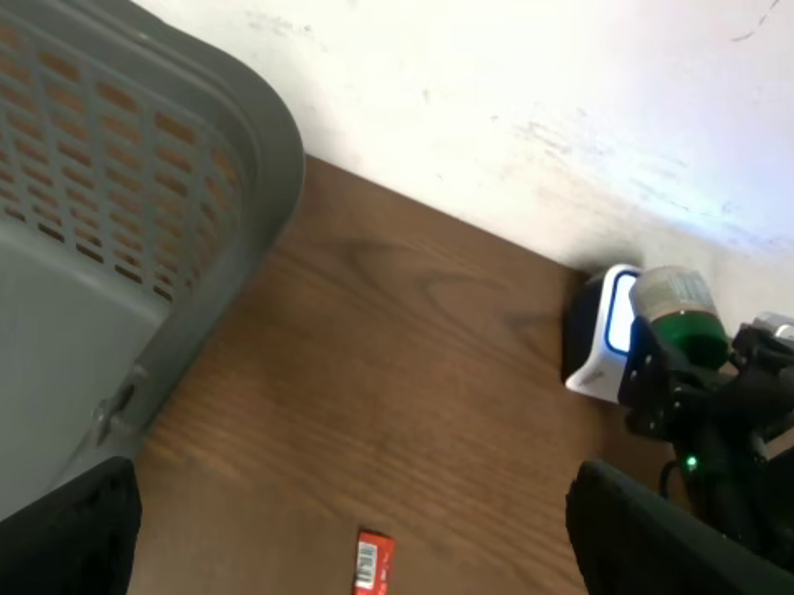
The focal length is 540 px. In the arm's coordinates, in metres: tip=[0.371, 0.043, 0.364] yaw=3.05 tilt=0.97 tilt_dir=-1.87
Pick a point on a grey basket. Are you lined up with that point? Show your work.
Grey basket: at (60, 157)
Spot straight below the gripper: (209, 556)
Error right in the image: about -0.142 m
Error up in the image: about 0.246 m
Image right, in the arm's axes = (cos(yaw), sin(yaw)) = (cos(3.05), sin(3.05)) = (-0.996, 0.091)
Image up, in the arm's axes = (-sin(yaw), cos(yaw)) = (-0.091, -0.996)
Move = error right * image right + error up * image up = -0.142 * (-0.996, 0.091) + 0.246 * (-0.091, -0.996) = (0.119, -0.258) m
Target = tip + move = (0.371, 0.043) + (0.119, -0.258) = (0.490, -0.215) m
Distance to move = sqrt(0.119^2 + (-0.258)^2) = 0.284 m
Lined up (within 0.02 m)? 0.284 >= 0.02, so no
